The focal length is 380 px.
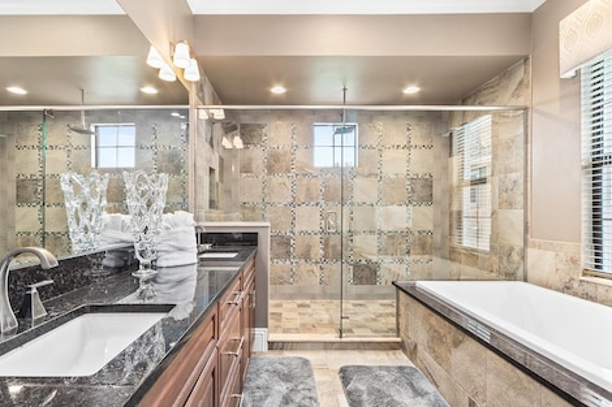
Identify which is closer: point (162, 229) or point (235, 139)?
point (162, 229)

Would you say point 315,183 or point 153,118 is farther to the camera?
point 315,183

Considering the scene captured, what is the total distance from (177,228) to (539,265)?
107 inches

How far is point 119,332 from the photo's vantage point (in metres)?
1.13

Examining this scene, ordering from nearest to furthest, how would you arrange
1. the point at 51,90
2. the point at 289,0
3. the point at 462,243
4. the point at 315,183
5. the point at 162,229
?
the point at 51,90 < the point at 162,229 < the point at 289,0 < the point at 462,243 < the point at 315,183

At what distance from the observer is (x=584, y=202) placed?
8.51 feet

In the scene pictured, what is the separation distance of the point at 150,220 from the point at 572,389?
5.93 feet

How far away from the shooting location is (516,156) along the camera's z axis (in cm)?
331

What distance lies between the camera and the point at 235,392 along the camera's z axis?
1837mm

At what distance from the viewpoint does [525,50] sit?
3.15m

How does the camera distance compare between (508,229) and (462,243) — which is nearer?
(508,229)

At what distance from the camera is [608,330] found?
210cm

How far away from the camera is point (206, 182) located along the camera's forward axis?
3510 mm

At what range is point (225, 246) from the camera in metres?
3.19

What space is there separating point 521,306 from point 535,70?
191cm

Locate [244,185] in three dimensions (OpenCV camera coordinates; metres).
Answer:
(-0.75, -0.21, 4.58)

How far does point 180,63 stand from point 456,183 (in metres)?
3.02

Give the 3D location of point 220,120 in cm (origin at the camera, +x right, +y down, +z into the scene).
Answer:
(-84, -82, 378)

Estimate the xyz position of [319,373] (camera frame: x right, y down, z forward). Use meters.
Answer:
(0.10, 1.23, 2.65)

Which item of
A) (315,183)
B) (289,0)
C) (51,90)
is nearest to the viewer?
(51,90)

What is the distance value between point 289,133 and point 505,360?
3.44m

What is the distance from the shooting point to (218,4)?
10.4 ft

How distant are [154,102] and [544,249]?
2.98 m
